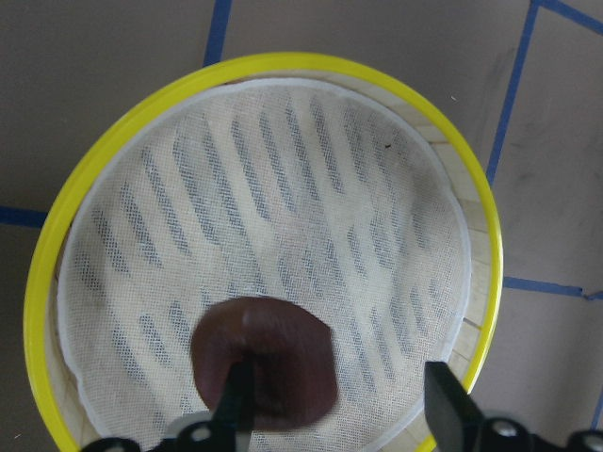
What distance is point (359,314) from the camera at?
Somewhere near 26.2 centimetres.
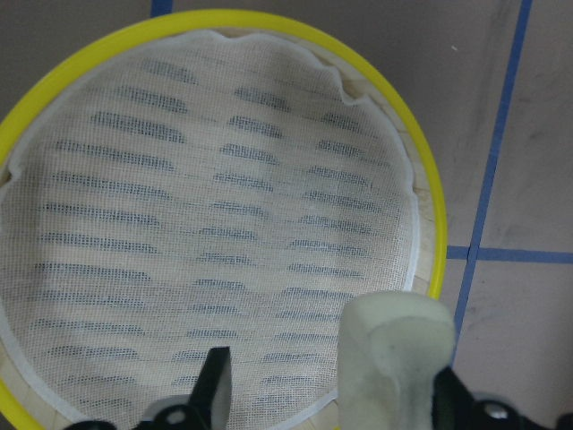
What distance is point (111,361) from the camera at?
Somewhere near 21.5 centimetres.
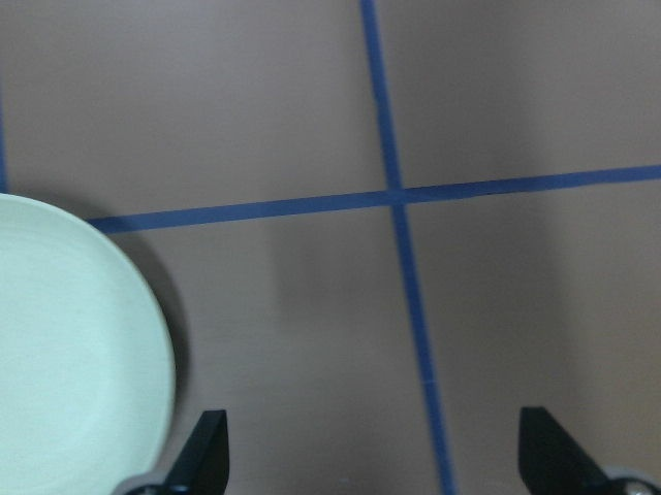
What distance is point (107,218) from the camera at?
Somewhere near 30.4 centimetres.
